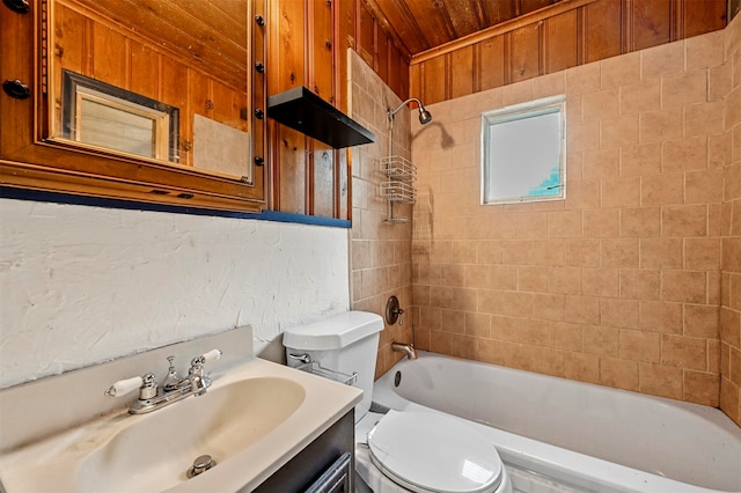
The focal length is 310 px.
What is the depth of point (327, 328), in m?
1.186
